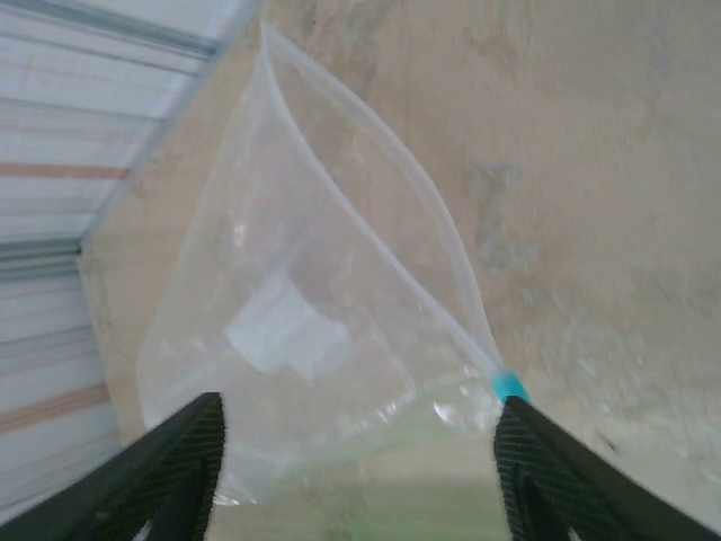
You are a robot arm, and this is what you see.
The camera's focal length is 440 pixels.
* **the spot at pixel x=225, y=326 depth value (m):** 0.425
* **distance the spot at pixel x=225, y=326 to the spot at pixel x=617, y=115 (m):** 0.359
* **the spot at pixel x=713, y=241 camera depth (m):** 0.163
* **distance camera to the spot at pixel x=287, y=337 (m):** 0.357
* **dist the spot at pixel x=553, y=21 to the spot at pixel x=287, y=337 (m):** 0.272
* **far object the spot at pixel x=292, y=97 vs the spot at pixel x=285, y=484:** spot at pixel x=285, y=484
